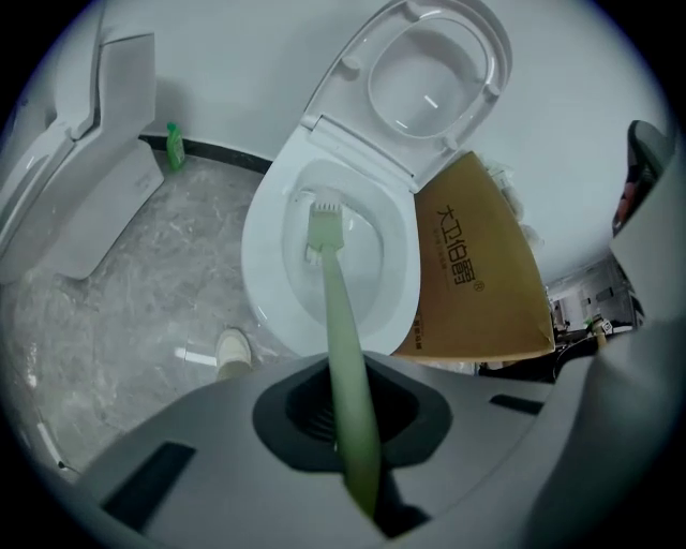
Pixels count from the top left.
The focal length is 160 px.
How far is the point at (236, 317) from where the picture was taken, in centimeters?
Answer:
50 cm
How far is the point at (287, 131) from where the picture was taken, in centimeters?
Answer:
50 cm
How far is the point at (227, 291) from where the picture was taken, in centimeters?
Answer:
50 cm
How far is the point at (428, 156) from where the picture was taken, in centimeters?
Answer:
35 cm
